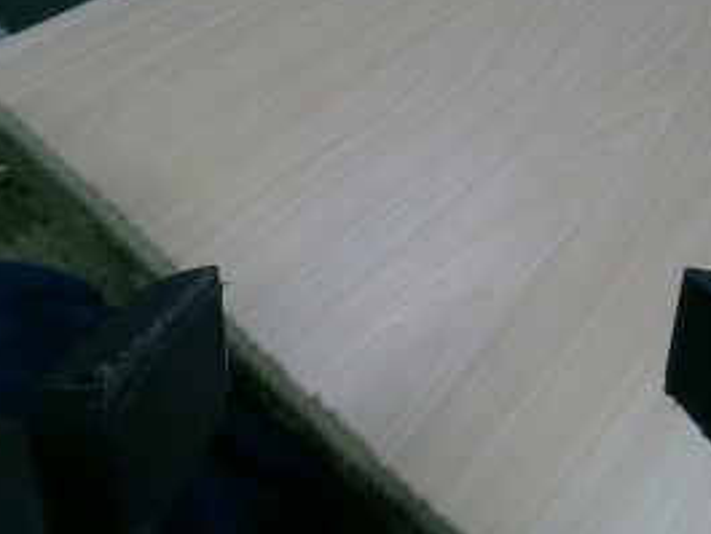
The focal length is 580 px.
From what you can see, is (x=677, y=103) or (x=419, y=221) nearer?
(x=419, y=221)

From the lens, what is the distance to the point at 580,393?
27.8 centimetres

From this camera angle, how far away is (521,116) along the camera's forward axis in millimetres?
379

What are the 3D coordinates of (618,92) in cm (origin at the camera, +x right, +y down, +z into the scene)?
(18.4, -12.2, 39.4)

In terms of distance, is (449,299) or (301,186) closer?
(449,299)

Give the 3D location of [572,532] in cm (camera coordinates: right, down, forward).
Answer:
(9.4, 11.5, 24.4)

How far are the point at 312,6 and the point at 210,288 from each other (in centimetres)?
40.4

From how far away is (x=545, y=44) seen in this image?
16.59 inches

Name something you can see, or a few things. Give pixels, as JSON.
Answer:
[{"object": "dark blue cloth", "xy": [4, 326]}]

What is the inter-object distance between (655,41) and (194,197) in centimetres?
35.9

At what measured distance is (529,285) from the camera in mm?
310

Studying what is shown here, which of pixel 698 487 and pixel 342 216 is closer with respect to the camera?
pixel 698 487

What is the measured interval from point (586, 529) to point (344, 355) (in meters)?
0.133

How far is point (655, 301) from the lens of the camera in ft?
1.002

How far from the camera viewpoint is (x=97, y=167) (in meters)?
0.353

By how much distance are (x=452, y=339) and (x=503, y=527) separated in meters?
0.089

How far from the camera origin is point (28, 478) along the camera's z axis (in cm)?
5.8

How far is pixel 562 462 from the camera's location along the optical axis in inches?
10.25
